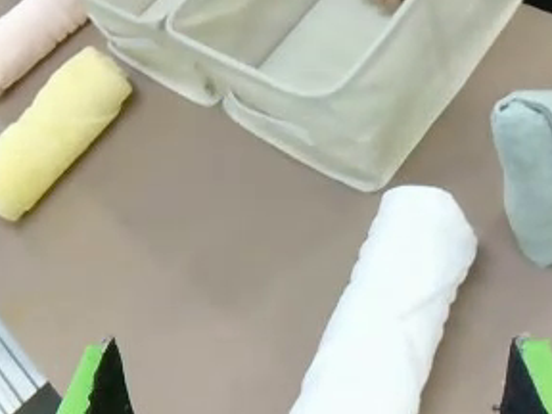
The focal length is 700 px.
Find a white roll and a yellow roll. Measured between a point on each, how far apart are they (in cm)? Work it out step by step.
White roll: at (353, 413), depth ≈ 46.2 cm
Yellow roll: at (81, 100), depth ≈ 74.7 cm
Difference across the image ≈ 37.3 cm
Depth difference = 74.7 - 46.2 = 28.5 cm
Total distance = √(difference across the image² + depth difference²) = √(37.3² + 28.5²) = 46.9 cm
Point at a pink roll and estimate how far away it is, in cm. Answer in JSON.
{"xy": [39, 23], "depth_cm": 87.2}
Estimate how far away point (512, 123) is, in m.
0.398
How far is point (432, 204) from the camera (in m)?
0.517
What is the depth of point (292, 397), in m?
0.559
